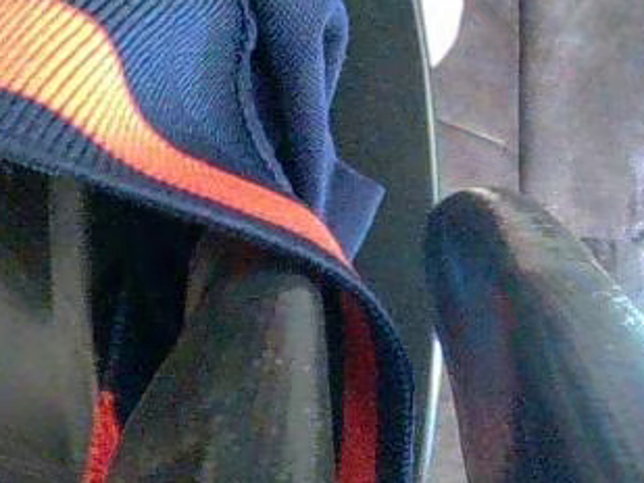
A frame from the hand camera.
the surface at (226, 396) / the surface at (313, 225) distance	1 inch.
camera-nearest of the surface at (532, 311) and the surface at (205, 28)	The surface at (532, 311).
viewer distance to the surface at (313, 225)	3 inches.
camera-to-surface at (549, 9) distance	38 inches.
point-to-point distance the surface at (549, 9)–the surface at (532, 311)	38 inches.
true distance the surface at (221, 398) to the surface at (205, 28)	2 inches.
